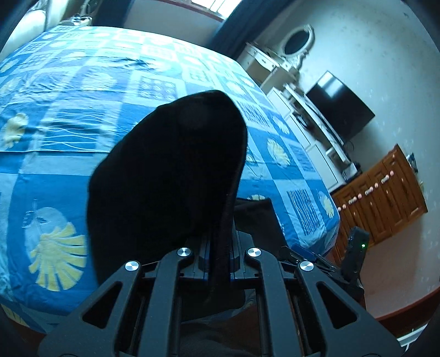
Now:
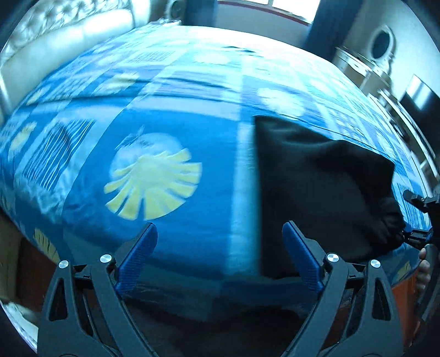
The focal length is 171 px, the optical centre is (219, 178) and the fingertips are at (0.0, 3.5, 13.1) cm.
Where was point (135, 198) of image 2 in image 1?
[52, 274]
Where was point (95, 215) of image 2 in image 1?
[34, 292]
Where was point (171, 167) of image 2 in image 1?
[64, 243]
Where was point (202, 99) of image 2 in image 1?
[78, 153]
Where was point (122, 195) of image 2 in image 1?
[43, 273]
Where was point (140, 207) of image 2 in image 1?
[58, 281]
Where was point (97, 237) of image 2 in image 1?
[42, 307]
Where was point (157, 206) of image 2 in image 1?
[68, 278]
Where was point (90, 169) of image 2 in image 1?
[13, 251]
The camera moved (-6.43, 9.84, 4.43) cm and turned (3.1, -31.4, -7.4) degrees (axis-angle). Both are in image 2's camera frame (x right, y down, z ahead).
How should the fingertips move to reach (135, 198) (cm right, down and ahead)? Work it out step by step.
In image 1: (52, 274)
Lens distortion: too large to triangulate
Depth ≈ 18.0 cm
Right of the camera ≈ -9.8 cm
Down from the camera ≈ 2.3 cm
From the fingertips = (right, down, depth) − fingertips = (-9.8, 2.3, 18.0) − (0.0, 3.5, 13.1) = (-9.8, -1.2, 4.9) cm
Is that point where the fingertips would close? no
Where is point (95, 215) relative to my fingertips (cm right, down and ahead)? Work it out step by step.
In image 1: (34, 292)
Lens distortion: too large to triangulate
Depth ≈ 15.9 cm
Right of the camera ≈ -14.7 cm
Down from the camera ≈ 4.3 cm
From the fingertips = (right, down, depth) − fingertips = (-14.7, 4.3, 15.9) − (0.0, 3.5, 13.1) = (-14.7, 0.8, 2.8) cm
Is that point where the fingertips would close? no
